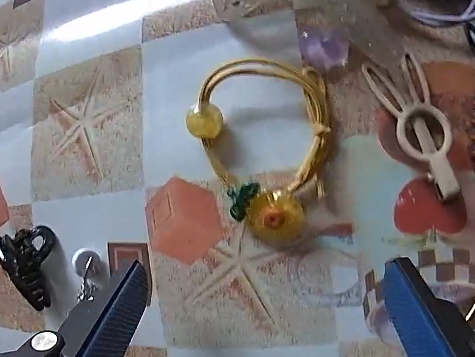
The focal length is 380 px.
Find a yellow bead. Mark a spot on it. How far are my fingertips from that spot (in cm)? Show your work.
Where the fingertips would meet: pixel (267, 271), depth ~ 12.9 cm
Yellow bead: pixel (205, 121), depth ~ 12.9 cm
Forward = object depth - fingertip depth = 12.9 - 12.9 = 0.0 cm
Right of the fingertips ~ -2.2 cm
Down from the fingertips ~ -5.3 cm
Total distance = sqrt(forward**2 + right**2 + down**2) = sqrt(0.0**2 + (-2.2)**2 + (-5.3)**2) = 5.7 cm
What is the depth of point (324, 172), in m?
0.13
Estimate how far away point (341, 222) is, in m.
0.12
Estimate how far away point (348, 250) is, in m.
0.12
